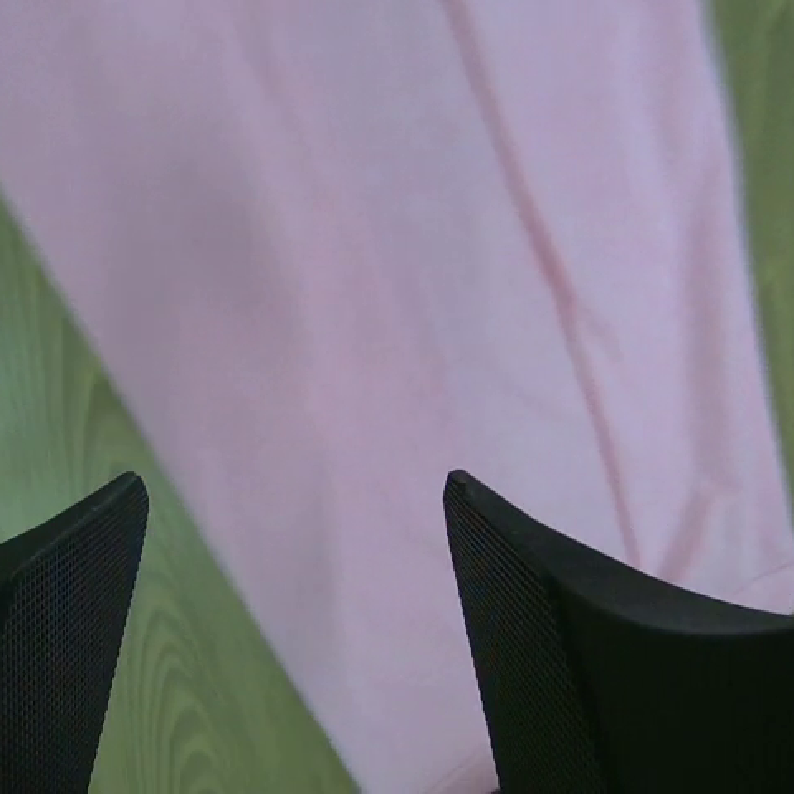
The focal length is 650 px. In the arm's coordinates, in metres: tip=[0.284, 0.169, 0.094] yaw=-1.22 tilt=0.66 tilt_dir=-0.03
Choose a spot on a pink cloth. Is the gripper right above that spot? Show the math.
Pink cloth: pixel (373, 247)
Where the gripper would land: (232, 396)
Gap right in the image ~ 0.051 m
Gap up in the image ~ 0.049 m
Image right, in the arm's axes = (cos(yaw), sin(yaw)) = (cos(-1.22), sin(-1.22)) = (0.344, -0.939)
Image up, in the arm's axes = (-sin(yaw), cos(yaw)) = (0.939, 0.344)
Move = gap right * image right + gap up * image up = 0.051 * (0.344, -0.939) + 0.049 * (0.939, 0.344) = (0.064, -0.031) m
New position = tip + move = (0.284, 0.169) + (0.064, -0.031) = (0.348, 0.138) m
Distance to move = sqrt(0.064**2 + (-0.031)**2) = 0.071 m
Lined up (within 0.02 m)? 0.071 >= 0.02, so no
